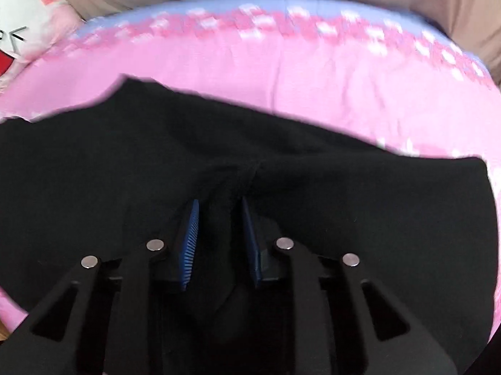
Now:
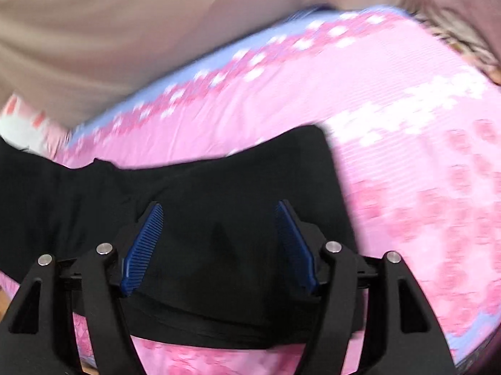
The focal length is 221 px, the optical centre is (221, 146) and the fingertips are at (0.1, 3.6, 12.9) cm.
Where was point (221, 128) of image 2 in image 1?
[355, 93]
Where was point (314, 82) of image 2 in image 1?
[445, 99]
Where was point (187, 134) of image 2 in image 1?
[296, 78]
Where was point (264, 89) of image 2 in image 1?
[395, 74]
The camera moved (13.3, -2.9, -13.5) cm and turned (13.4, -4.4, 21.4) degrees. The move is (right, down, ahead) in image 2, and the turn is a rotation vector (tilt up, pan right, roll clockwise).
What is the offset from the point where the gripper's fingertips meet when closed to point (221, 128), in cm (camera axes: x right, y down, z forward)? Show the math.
Same point in image 1: (355, 93)
Lens distortion: too large to triangulate
Depth by eye ≈ 32.9 cm
Right of the camera = (x − centre x) × depth / focal length = (221 − 221) × 32.9 / 221 = 0.0 cm
Down from the camera = (y − centre y) × depth / focal length = (128 − 146) × 32.9 / 221 = -2.7 cm
Offset = (right, down, depth) − fingertips = (0.0, -2.7, 32.9) − (0.1, 3.6, 12.9) = (-0.1, -6.3, 20.0) cm
Is that point where the fingertips would close? no
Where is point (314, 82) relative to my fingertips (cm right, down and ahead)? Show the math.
Same point in image 1: (445, 99)
Lens distortion: too large to triangulate
Depth by eye ≈ 30.8 cm
Right of the camera ≈ 14.3 cm
Down from the camera ≈ -9.9 cm
Offset = (right, down, depth) − fingertips = (14.3, -9.9, 30.8) − (0.1, 3.6, 12.9) = (14.2, -13.5, 17.9) cm
Is that point where the fingertips would close? no
